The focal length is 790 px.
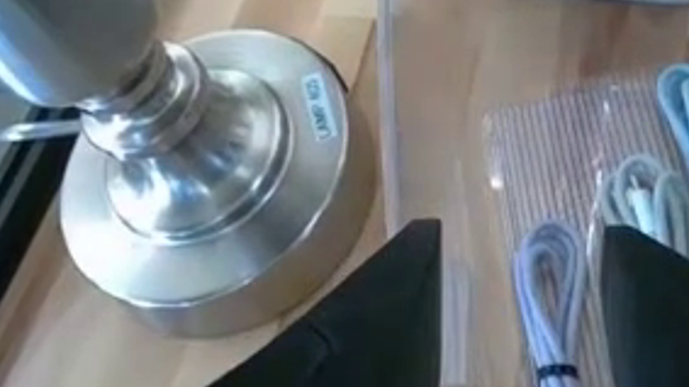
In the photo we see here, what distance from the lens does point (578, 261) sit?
11.86 inches

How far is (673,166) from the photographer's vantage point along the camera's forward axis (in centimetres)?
30.3

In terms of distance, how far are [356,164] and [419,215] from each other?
0.03m

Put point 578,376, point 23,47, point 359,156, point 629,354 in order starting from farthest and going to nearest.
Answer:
point 359,156, point 578,376, point 23,47, point 629,354

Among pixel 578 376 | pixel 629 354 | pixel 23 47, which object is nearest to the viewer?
pixel 629 354

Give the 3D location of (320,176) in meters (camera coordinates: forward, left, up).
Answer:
(0.319, 0.009, 0.007)

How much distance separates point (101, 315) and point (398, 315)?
30.7 cm

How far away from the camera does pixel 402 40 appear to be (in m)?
0.38

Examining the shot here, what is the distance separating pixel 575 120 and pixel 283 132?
0.12m

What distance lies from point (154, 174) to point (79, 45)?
0.08 metres

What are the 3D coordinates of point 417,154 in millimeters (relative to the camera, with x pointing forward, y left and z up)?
(346, -33, 17)

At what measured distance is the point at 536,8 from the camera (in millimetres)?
357

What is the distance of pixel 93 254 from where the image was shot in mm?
333

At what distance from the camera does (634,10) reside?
33.9 centimetres

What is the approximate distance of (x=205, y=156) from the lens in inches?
12.08

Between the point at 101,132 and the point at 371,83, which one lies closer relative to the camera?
the point at 101,132

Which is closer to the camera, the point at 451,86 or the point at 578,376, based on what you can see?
the point at 578,376

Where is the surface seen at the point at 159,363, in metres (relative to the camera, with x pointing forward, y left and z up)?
(0.345, 0.074, -0.069)

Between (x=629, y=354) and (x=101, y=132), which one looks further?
(x=101, y=132)

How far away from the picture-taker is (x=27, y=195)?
1.264ft

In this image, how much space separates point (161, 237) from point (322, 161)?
6.8 cm

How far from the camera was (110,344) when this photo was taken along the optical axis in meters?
0.36

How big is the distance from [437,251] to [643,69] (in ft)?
0.86
